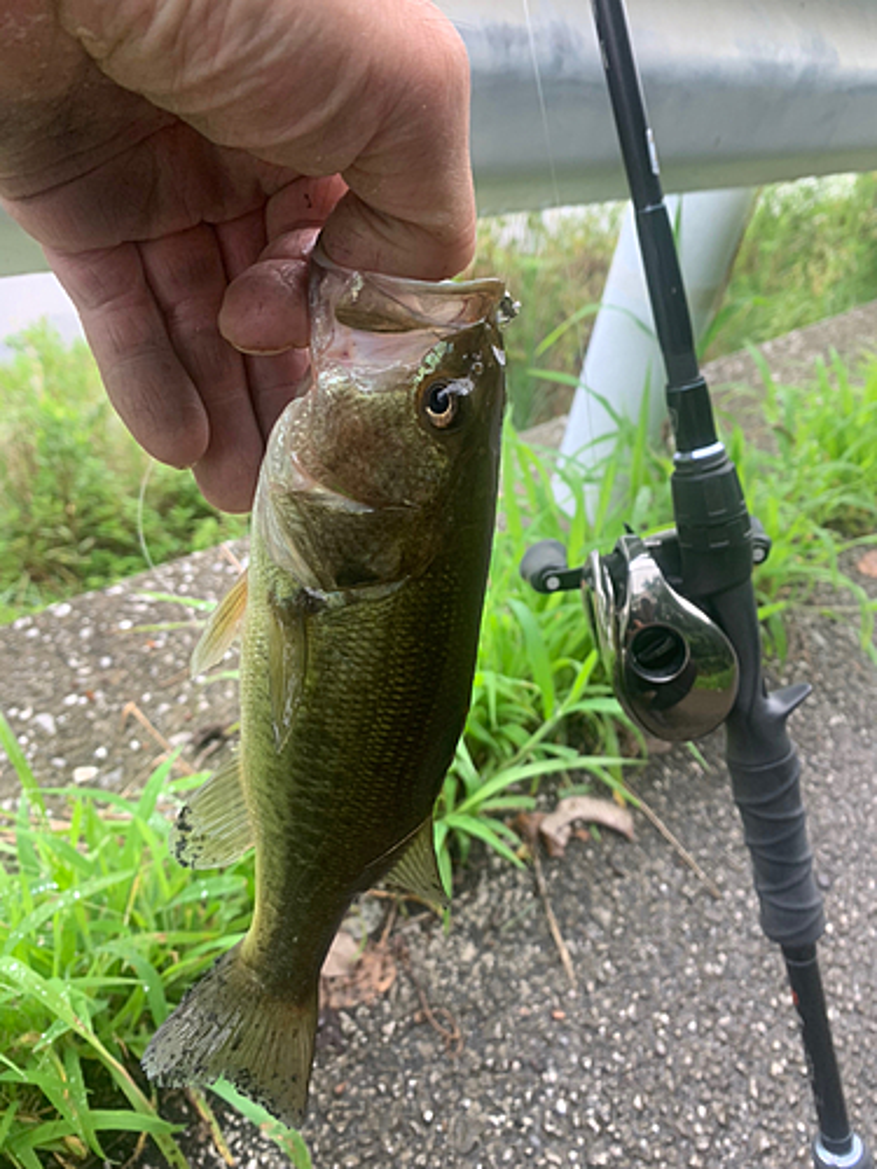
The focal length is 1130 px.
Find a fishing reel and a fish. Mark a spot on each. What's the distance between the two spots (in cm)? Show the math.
Fishing reel: pixel (648, 632), depth ≈ 37.9 cm
Fish: pixel (347, 655), depth ≈ 32.3 cm
Offset in the image plane ≈ 9.7 cm
Depth offset = 37.9 - 32.3 = 5.6 cm
Straight-line distance = sqrt(offset in the image plane^2 + depth offset^2) = sqrt(9.7^2 + 5.6^2) = 11.2 cm
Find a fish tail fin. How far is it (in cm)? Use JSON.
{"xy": [239, 1039], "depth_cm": 35.4}
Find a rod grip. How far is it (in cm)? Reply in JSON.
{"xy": [779, 849], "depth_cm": 43.0}
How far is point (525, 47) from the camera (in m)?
0.355
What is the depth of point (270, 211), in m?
0.375
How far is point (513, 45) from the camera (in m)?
0.352
